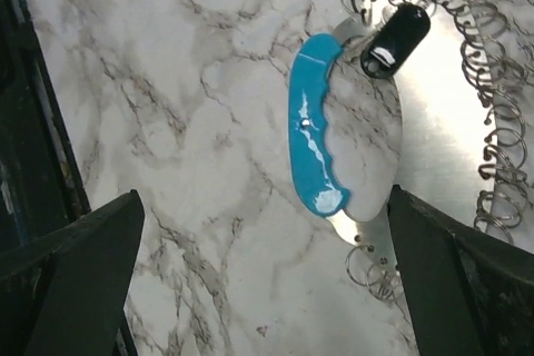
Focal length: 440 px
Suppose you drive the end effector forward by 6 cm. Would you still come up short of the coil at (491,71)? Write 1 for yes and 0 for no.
1
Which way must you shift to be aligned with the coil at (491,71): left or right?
right
